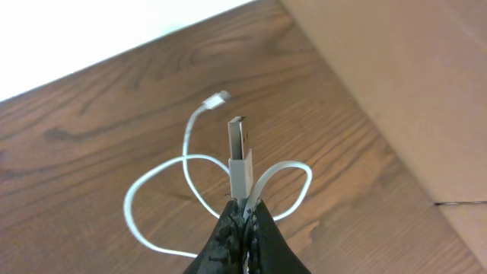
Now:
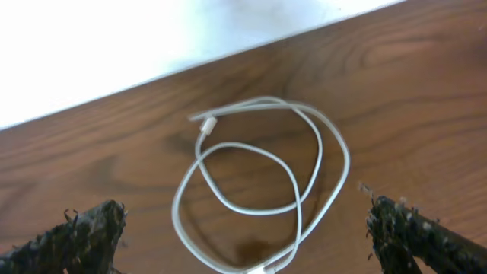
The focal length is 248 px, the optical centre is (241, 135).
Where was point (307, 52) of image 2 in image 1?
[151, 56]
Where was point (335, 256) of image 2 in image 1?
[173, 191]
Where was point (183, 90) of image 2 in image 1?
[55, 95]
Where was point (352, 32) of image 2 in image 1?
[185, 38]
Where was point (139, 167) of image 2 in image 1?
[23, 158]
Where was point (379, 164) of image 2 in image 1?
[202, 129]
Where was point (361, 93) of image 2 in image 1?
[190, 82]
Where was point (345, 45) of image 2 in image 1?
[180, 49]
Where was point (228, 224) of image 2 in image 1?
[98, 185]
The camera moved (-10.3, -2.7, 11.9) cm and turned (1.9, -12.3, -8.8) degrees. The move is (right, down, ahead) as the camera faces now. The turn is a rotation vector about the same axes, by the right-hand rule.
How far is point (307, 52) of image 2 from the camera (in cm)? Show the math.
In image 1: (151, 56)
Lens distortion: small
Without the rotation = (151, 56) rotated by (-1.9, 12.3, 8.8) degrees = (220, 60)
Disparity in x = 220 - 307 = -87 px
Pixels from centre = 220 - 241 = -21 px
Depth = (focal length * move right - pixels from centre * move ahead) / disparity = (248 * (-10.3) - (-21) * 11.9) / (-87) = (-2554.4 - (-249.9)) / (-87) = -2304.5 / (-87) = 26.5 cm
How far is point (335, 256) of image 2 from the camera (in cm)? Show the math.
In image 1: (173, 191)
Lens distortion: small
Without the rotation = (173, 191) rotated by (-1.9, 12.3, 8.8) degrees = (219, 191)
Disparity in x = 219 - 335 = -116 px
Pixels from centre = 219 - 241 = -22 px
Depth = (focal length * move right - pixels from centre * move ahead) / disparity = (248 * (-10.3) - (-22) * 11.9) / (-116) = (-2554.4 - (-261.8)) / (-116) = -2292.6 / (-116) = 19.8 cm
